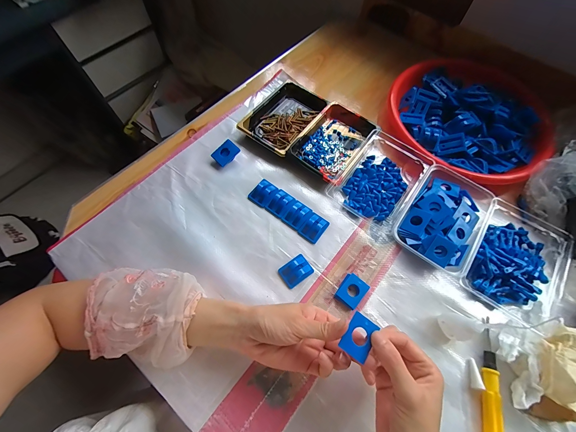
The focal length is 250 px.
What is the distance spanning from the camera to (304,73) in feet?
1.87

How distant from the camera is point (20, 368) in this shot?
24.0 cm

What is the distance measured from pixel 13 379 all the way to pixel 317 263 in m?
0.34

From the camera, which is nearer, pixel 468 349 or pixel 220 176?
pixel 468 349

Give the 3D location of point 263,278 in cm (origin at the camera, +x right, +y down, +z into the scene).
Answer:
(-3.5, 9.1, 37.0)

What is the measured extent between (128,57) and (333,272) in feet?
3.79

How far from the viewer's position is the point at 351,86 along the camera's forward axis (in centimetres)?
56.2

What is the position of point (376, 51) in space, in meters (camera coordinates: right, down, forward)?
(0.211, -0.395, 0.609)

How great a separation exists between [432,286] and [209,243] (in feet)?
1.12

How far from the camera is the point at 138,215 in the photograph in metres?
0.40

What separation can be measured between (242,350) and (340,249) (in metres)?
0.20

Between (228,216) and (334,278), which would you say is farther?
(228,216)

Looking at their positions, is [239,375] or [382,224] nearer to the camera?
[239,375]

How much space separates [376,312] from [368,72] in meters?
0.52

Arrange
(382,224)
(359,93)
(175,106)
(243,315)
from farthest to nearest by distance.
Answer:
1. (175,106)
2. (359,93)
3. (382,224)
4. (243,315)

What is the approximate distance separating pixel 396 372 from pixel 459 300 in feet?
0.65

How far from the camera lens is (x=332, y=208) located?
42.5 centimetres

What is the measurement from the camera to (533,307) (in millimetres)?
361

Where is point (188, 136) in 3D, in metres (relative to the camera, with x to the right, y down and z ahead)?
(-0.186, -0.148, 0.476)

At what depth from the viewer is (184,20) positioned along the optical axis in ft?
3.18

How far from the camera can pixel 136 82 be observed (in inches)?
40.63

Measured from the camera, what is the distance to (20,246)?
1.06 meters

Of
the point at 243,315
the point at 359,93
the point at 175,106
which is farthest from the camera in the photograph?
the point at 175,106
